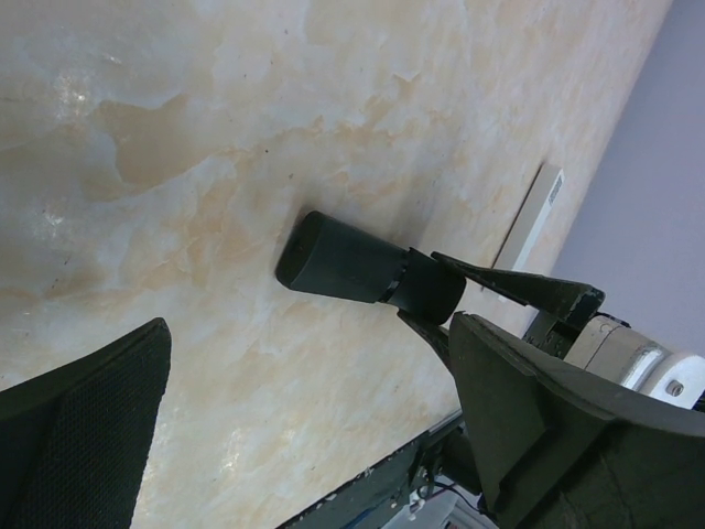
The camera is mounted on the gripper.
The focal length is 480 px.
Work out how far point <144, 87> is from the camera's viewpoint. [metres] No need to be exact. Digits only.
0.14
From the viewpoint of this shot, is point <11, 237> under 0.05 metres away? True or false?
False
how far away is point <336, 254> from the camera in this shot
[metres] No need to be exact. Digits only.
0.23
